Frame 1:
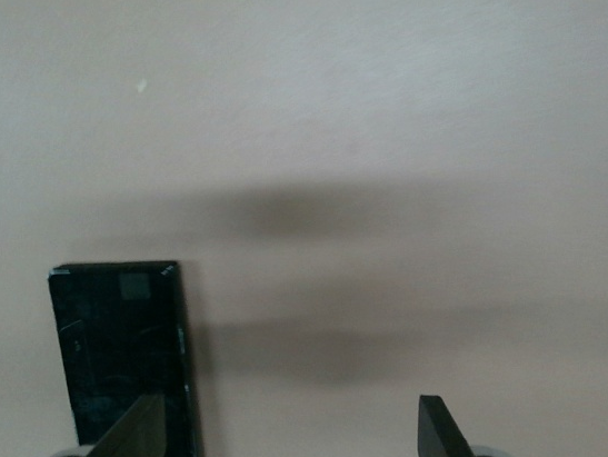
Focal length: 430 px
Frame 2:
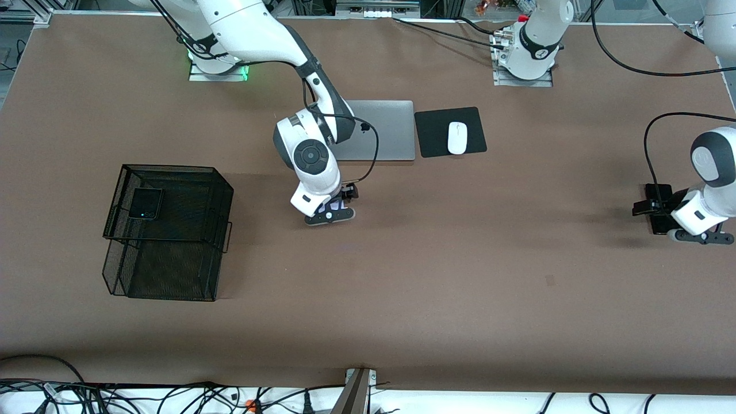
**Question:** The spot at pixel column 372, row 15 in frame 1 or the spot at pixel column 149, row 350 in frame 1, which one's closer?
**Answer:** The spot at pixel column 372, row 15 in frame 1.

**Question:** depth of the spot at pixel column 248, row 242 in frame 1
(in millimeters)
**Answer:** 233 mm.

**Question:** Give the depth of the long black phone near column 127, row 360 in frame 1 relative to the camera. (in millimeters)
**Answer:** 240 mm.

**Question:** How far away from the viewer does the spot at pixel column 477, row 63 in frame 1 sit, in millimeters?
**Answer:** 205 mm.

